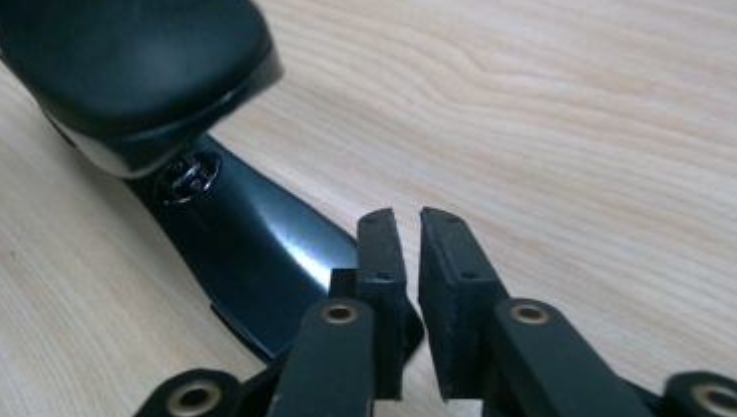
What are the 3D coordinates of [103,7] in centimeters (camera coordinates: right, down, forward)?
(-7.0, -5.3, 11.5)

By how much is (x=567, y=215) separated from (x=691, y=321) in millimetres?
49

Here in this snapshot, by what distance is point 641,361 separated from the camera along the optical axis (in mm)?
126

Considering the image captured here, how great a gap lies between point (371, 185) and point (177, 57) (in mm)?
89

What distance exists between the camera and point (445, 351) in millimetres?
74

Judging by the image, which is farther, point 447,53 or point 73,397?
point 447,53

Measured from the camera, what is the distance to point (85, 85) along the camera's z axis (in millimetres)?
107

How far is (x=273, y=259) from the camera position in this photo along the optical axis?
0.150m

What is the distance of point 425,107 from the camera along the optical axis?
19.8 cm

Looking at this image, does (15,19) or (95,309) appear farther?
(95,309)

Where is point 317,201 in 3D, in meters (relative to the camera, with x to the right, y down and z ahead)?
(-0.021, -0.003, 0.177)

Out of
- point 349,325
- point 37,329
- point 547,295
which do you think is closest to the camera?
point 349,325

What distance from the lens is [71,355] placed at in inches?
6.05

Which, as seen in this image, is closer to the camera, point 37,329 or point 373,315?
point 373,315

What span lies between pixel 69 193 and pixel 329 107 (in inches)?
4.99

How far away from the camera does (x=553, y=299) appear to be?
14.0 centimetres

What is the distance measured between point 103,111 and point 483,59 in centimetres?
16.7

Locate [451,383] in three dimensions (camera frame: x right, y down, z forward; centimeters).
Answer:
(1.4, 3.0, 7.4)

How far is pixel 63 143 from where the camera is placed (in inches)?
8.70

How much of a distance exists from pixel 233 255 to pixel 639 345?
13.4 centimetres

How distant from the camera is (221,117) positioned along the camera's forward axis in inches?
4.57

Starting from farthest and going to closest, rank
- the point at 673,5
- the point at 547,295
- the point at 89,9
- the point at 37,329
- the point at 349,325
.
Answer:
the point at 673,5
the point at 37,329
the point at 547,295
the point at 89,9
the point at 349,325

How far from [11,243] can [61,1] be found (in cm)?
12.3
